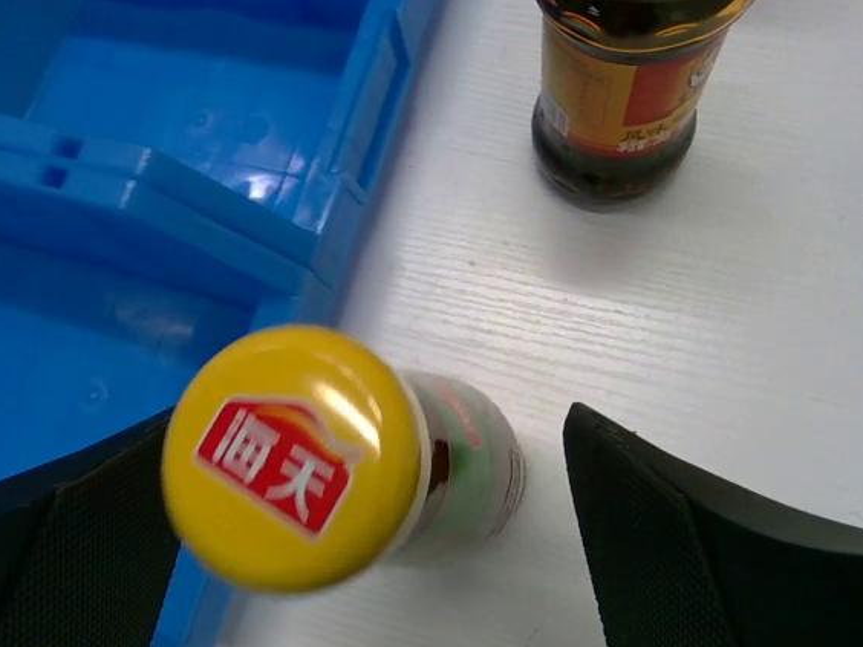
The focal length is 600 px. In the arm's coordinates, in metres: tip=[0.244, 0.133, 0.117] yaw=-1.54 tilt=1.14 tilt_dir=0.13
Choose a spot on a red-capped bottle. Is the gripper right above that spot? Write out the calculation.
Red-capped bottle: at (631, 46)
Going straight down, the gripper lands at: (383, 416)
Offset right in the picture ≈ 0.067 m
Offset up in the picture ≈ 0.103 m
Picture right, in the arm's axes = (cos(yaw), sin(yaw)) = (cos(-1.54), sin(-1.54)) = (0.031, -1.000)
Picture up, in the arm's axes = (-sin(yaw), cos(yaw)) = (1.000, 0.031)
Move = offset right · picture right + offset up · picture up = 0.067 · (0.031, -1.000) + 0.103 · (1.000, 0.031) = (0.105, -0.064) m
Target = tip + move = (0.244, 0.133) + (0.105, -0.064) = (0.349, 0.069) m
Length of the move = √(0.105² + (-0.064)²) = 0.123 m
Lined up (within 0.02 m)? 0.123 ≥ 0.02, so no
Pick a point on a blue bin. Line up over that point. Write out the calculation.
Blue bin: at (94, 80)
Going straight down, the gripper lands at: (383, 416)
Offset right in the picture ≈ -0.200 m
Offset up in the picture ≈ 0.207 m
Picture right, in the arm's axes = (cos(yaw), sin(yaw)) = (cos(-1.54), sin(-1.54)) = (0.031, -1.000)
Picture up, in the arm's axes = (-sin(yaw), cos(yaw)) = (1.000, 0.031)
Move = offset right · picture right + offset up · picture up = -0.200 · (0.031, -1.000) + 0.207 · (1.000, 0.031) = (0.201, 0.206) m
Target = tip + move = (0.244, 0.133) + (0.201, 0.206) = (0.445, 0.339) m
Length of the move = √(0.201² + 0.206²) = 0.288 m
Lined up already (within 0.02 m)? 0.288 ≥ 0.02, so no
